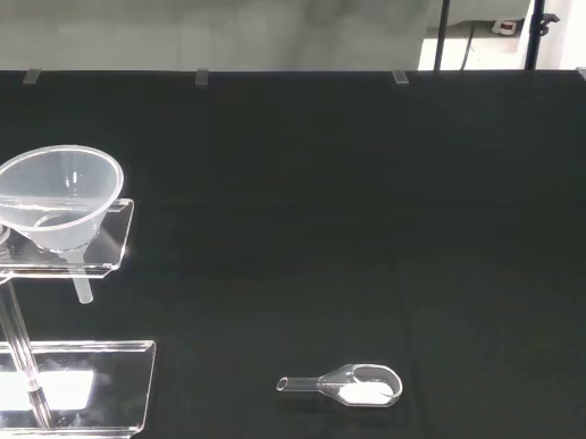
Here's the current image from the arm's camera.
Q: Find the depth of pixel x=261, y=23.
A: around 143.7 cm
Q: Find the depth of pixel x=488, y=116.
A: around 98.0 cm
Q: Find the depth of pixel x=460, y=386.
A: around 61.5 cm
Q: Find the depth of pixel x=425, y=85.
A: around 104.4 cm
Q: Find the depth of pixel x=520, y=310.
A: around 69.1 cm
